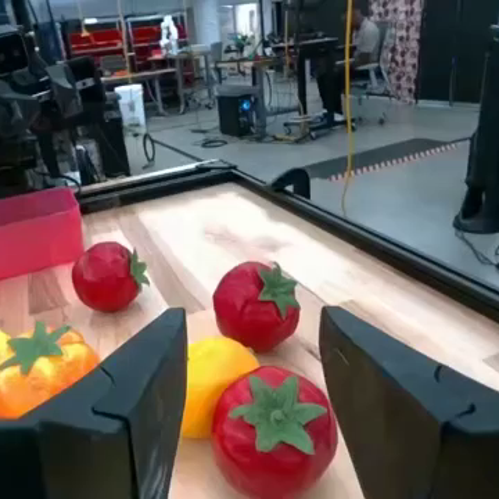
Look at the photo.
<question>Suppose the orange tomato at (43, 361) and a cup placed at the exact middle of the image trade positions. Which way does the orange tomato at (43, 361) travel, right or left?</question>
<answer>right</answer>
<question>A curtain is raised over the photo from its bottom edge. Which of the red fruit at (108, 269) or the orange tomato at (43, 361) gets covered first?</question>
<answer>the orange tomato</answer>
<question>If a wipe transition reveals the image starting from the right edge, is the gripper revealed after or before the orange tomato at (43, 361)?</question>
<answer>before</answer>
